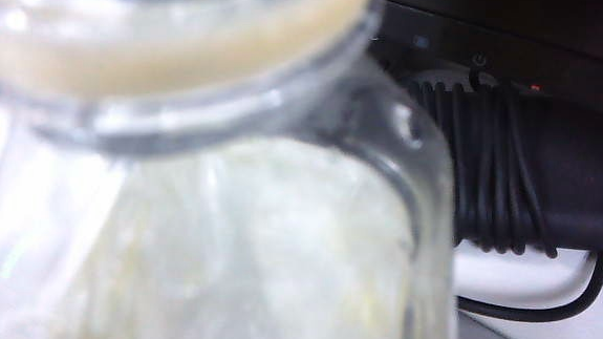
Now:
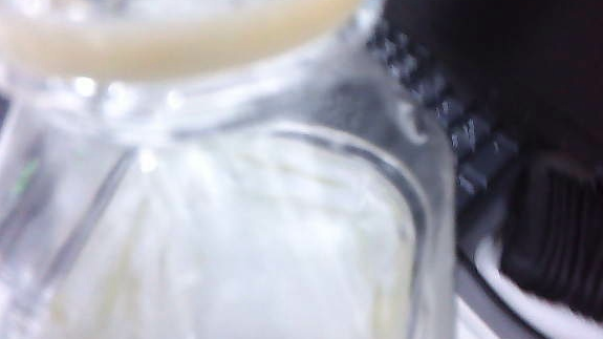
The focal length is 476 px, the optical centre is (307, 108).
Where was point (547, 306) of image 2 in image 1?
[453, 249]
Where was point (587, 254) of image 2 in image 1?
[473, 164]
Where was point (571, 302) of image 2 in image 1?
[473, 233]
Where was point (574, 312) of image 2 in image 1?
[484, 245]
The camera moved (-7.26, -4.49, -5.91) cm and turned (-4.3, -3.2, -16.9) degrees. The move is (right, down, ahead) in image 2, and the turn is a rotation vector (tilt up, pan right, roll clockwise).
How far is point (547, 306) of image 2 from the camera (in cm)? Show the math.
Same point in image 1: (453, 249)
Lens distortion: small
With the camera's turn undone = (453, 249) rotated by (4.3, 3.2, 16.9) degrees = (436, 253)
Shift in x = 436 - 547 = -111 px
Pixels from centre = 436 - 307 = 129 px
Depth = (focal length * move right - pixels from centre * move ahead) / shift = (476 * (-7.26) - 129 * (-5.91)) / (-111) = (-3455.76 - (-762.39)) / (-111) = -2693.37 / (-111) = 24.3 cm
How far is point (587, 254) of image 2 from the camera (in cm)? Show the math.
Same point in image 1: (473, 164)
Lens distortion: small
With the camera's turn undone = (473, 164) rotated by (4.3, 3.2, 16.9) degrees = (483, 179)
Shift in x = 483 - 587 = -104 px
Pixels from centre = 483 - 307 = 176 px
Depth = (focal length * move right - pixels from centre * move ahead) / shift = (476 * (-7.26) - 176 * (-5.91)) / (-104) = (-3455.76 - (-1040.16)) / (-104) = -2415.6 / (-104) = 23.2 cm
